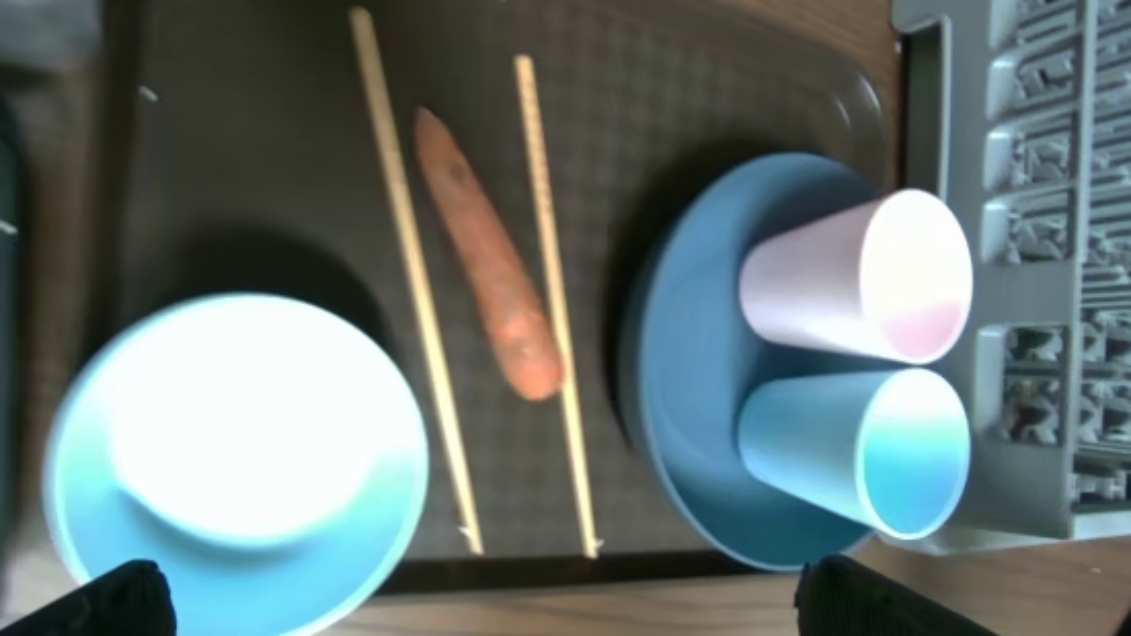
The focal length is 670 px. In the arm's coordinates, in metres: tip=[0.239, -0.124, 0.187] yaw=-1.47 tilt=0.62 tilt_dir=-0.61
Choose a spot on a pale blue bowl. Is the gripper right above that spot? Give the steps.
Pale blue bowl: at (259, 593)
Going straight down, the gripper lands at: (284, 444)
Offset right in the image ≈ -0.010 m
Offset up in the image ≈ -0.052 m
Image right, in the arm's axes = (cos(yaw), sin(yaw)) = (cos(-1.47), sin(-1.47)) = (0.101, -0.995)
Image up, in the arm's axes = (-sin(yaw), cos(yaw)) = (0.995, 0.101)
Move = offset right × image right + offset up × image up = -0.010 × (0.101, -0.995) + (-0.052) × (0.995, 0.101) = (-0.053, 0.005) m
Goal = tip + move = (0.239, -0.124) + (-0.053, 0.005) = (0.186, -0.119) m
Length of the move = √((-0.053)² + 0.005²) = 0.053 m
Lined up (within 0.02 m)? 0.053 ≥ 0.02, so no
